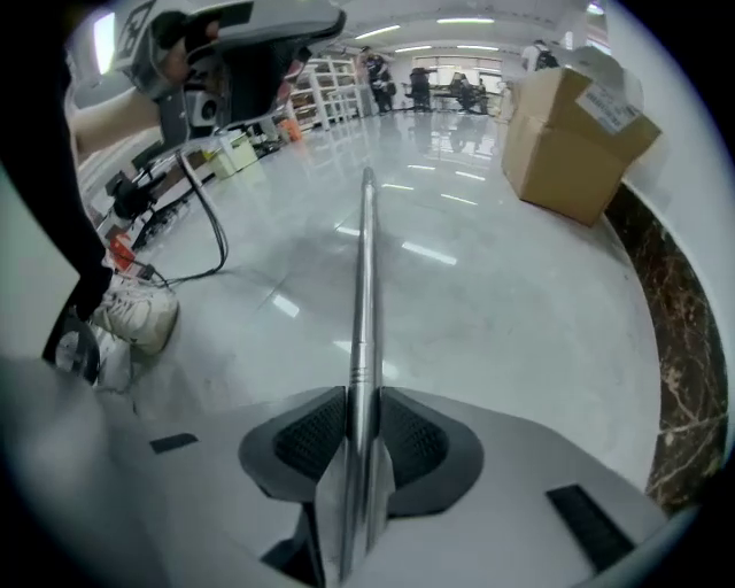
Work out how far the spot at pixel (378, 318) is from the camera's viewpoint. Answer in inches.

~5.1 inches.

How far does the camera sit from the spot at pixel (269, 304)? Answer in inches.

~5.8 inches.

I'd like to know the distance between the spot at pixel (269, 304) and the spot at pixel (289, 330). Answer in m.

~0.038 metres.

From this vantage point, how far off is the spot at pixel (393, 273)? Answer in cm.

~14.8 centimetres.

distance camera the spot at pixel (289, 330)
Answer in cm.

~13.1 centimetres.

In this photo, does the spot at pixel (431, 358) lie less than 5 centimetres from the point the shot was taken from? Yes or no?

No.

